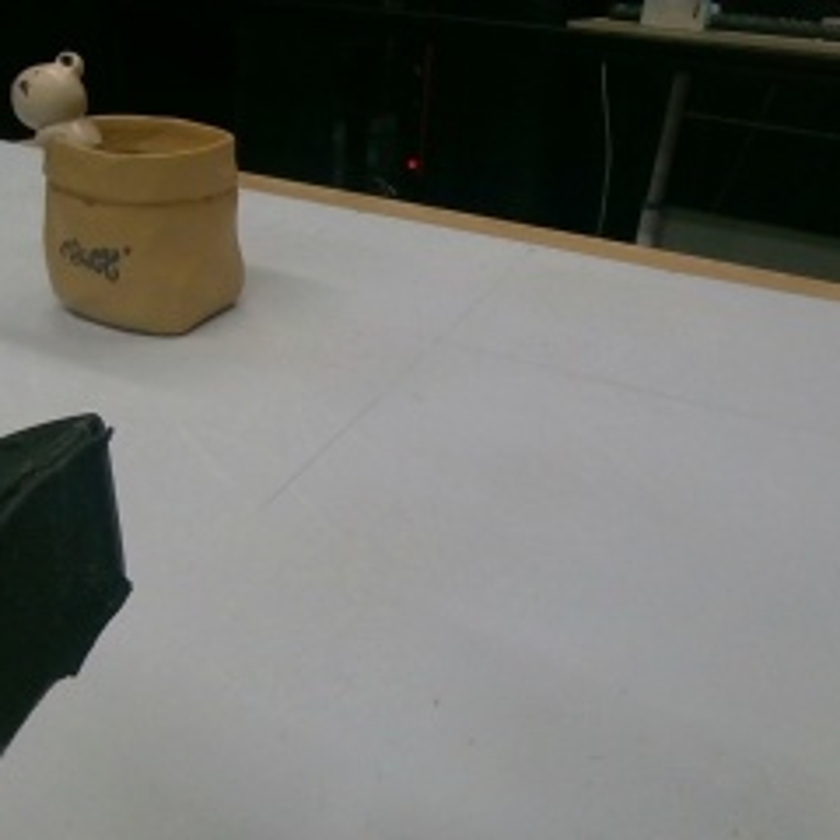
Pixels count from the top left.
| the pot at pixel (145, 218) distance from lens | 30 cm |
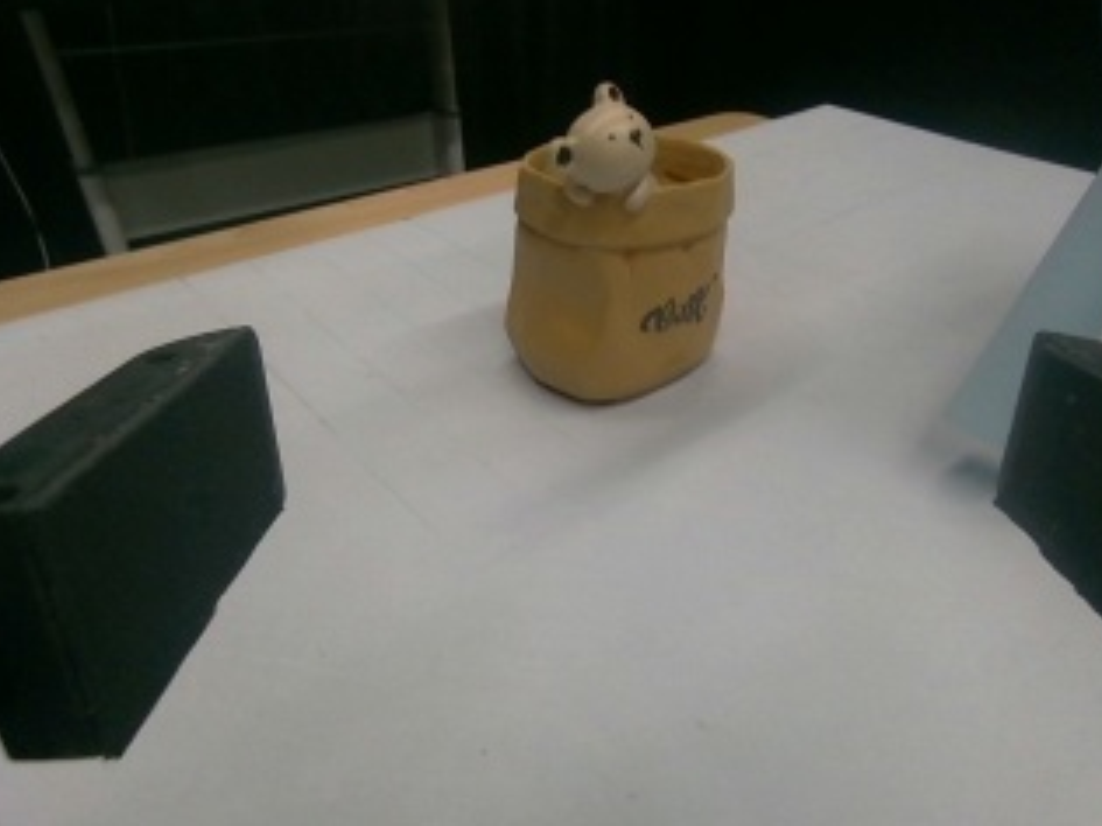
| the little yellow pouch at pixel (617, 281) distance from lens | 25 cm |
